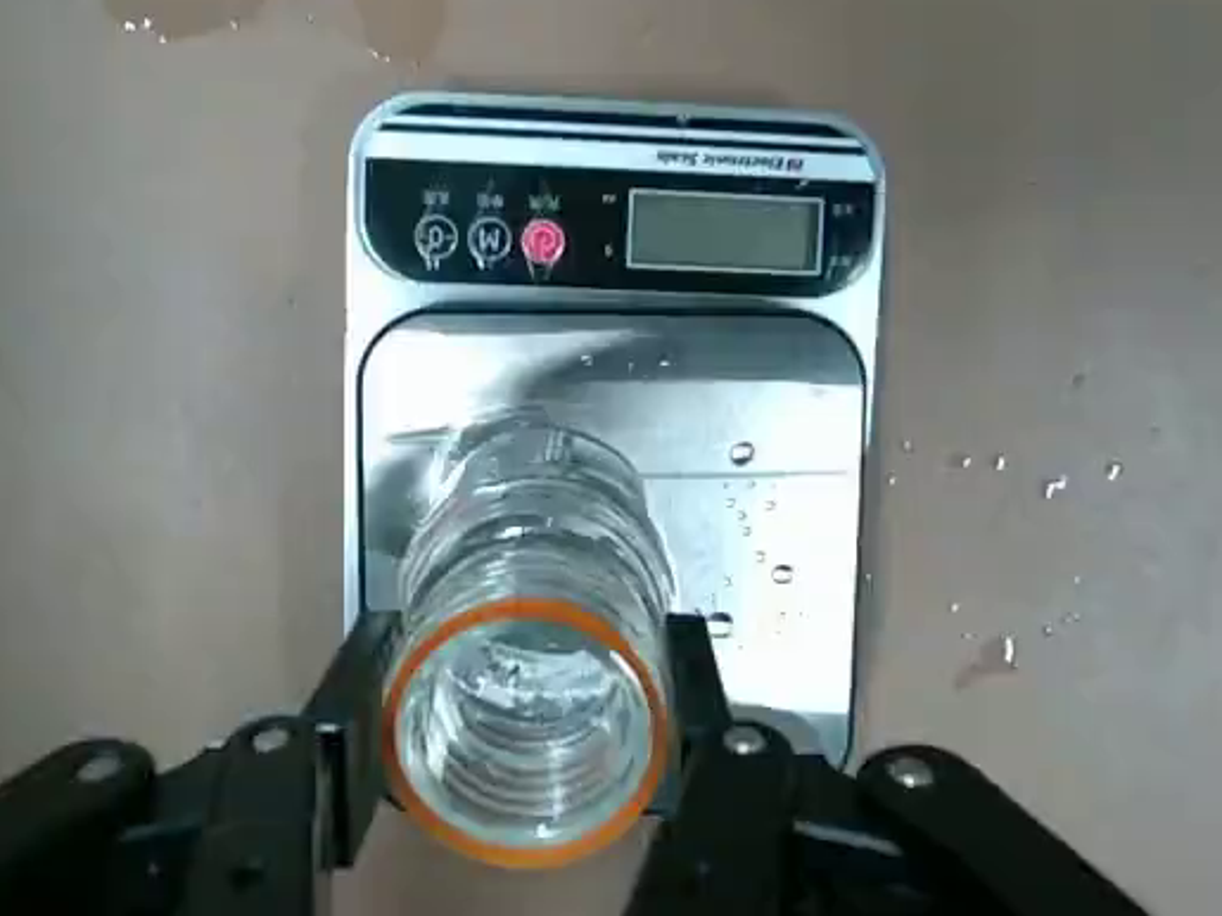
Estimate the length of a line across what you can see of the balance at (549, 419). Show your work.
Physical size ≈ 15.0 cm
Edges: (345, 406), (868, 440)
Size in the image = sqrt((868 - 345)^2 + (440 - 406)^2) = 524 px
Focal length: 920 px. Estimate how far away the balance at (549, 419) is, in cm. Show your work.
Depth = focal length * physical size / size in the image = 920 * 15.0 / 524 = 26.3 cm
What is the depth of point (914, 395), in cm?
28.2
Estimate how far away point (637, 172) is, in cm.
25.3
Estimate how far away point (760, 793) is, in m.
0.10
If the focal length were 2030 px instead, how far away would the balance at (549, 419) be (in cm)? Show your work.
Depth = focal length * physical size / size in the image = 2030 * 15.0 / 524 = 58.1 cm
